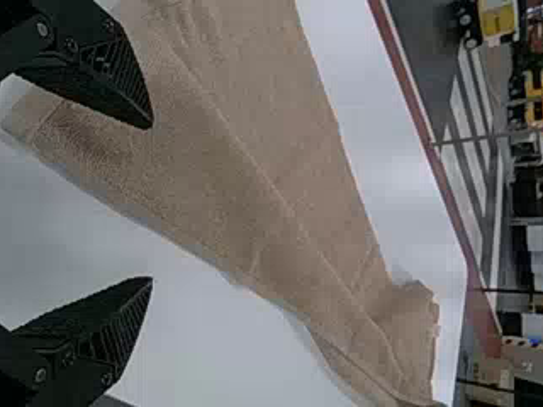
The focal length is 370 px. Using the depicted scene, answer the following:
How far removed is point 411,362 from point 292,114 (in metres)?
0.46

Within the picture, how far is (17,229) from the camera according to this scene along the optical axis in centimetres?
21.0

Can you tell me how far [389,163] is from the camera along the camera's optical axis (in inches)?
23.81

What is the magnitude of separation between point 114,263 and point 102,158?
7.1 cm

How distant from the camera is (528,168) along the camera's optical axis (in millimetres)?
8351

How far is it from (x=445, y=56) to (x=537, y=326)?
476.2 cm

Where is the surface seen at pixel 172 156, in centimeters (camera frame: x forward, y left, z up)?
(29.0, 7.7, 3.6)

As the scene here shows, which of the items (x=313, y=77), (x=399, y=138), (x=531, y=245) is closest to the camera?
(x=313, y=77)

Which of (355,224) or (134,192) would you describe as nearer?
(134,192)

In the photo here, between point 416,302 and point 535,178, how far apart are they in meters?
9.73

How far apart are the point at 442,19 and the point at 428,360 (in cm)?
487.4

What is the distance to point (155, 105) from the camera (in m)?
0.28

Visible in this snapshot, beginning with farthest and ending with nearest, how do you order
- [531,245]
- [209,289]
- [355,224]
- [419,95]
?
[531,245], [419,95], [355,224], [209,289]

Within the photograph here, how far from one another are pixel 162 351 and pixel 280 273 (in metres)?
0.14

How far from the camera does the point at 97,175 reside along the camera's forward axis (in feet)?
0.81

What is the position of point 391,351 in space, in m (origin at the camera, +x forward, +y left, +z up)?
(0.534, -0.177, -0.220)

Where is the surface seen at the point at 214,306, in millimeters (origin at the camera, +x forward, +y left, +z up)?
(313, 48, -87)

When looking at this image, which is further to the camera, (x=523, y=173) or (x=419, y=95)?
(x=523, y=173)

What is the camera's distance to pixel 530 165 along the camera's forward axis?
8223mm

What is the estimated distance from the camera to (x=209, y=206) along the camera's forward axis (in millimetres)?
314

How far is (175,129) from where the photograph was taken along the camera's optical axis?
11.46 inches

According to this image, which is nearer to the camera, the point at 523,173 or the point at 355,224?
the point at 355,224

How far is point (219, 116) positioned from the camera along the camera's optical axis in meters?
0.32
